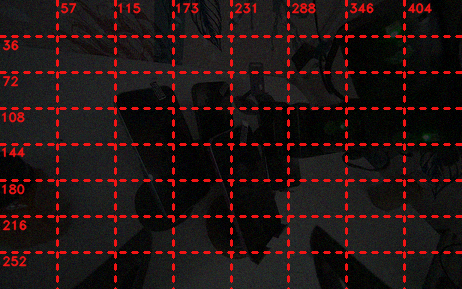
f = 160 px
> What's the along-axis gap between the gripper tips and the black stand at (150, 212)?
0.106 m ahead.
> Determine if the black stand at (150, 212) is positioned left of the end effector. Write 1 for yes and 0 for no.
1
